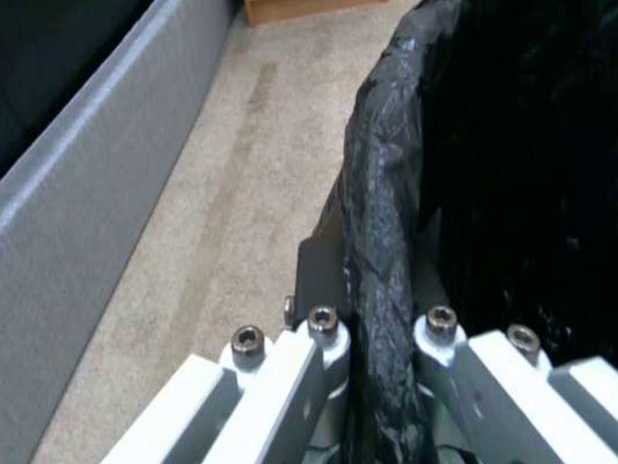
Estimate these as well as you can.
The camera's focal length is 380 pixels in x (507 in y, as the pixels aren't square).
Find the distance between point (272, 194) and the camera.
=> 63.8 cm
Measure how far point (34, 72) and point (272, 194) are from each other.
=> 34.9 cm
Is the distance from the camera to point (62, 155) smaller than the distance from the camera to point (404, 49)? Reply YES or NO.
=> NO
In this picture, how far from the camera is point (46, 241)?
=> 46.4 cm
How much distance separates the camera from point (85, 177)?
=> 52.5 cm
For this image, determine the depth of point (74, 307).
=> 50.1 cm
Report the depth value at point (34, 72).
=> 51.2 cm
